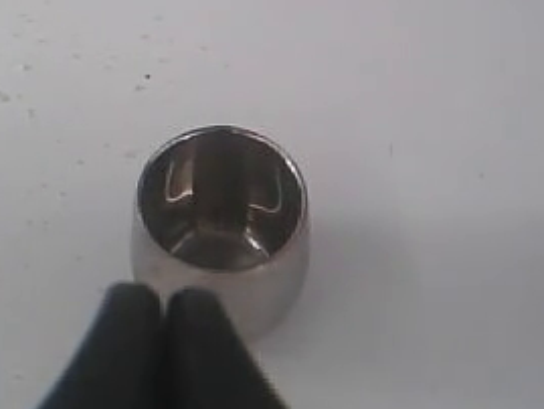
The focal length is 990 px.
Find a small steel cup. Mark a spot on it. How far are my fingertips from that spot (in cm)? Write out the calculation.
Where the fingertips would meet: at (158, 359), depth ≈ 12.0 cm
Small steel cup: at (221, 205), depth ≈ 43.5 cm
Forward = object depth − fingertip depth = 43.5 − 12.0 = 31.5 cm
Right of the fingertips ≈ 2.6 cm
Down from the fingertips ≈ 1.7 cm
Total distance = √(forward² + right² + down²) = √(31.5² + 2.6² + 1.7²) = 31.7 cm
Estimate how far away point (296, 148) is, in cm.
48.9
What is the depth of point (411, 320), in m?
0.430
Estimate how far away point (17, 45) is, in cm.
54.0
